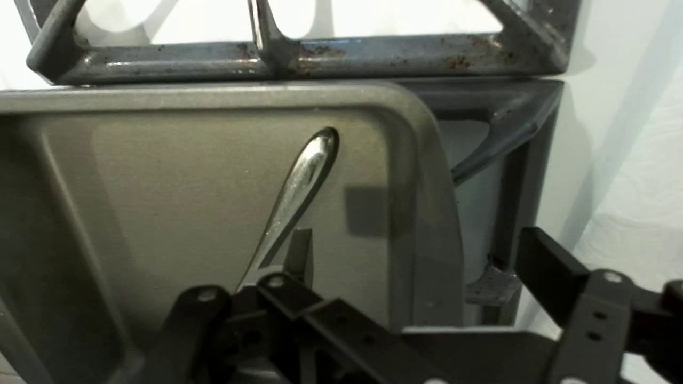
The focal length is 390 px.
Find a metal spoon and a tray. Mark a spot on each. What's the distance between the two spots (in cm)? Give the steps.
Metal spoon: at (301, 182), depth ≈ 18.7 cm
Tray: at (176, 214), depth ≈ 21.1 cm
Difference in the image plane ≈ 7.2 cm
Depth difference = 21.1 - 18.7 = 2.4 cm
Distance = sqrt(difference in the image plane^2 + depth difference^2) = sqrt(7.2^2 + 2.4^2) = 7.6 cm
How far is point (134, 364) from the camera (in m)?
0.27
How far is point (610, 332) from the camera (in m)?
0.09
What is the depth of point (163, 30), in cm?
20.4
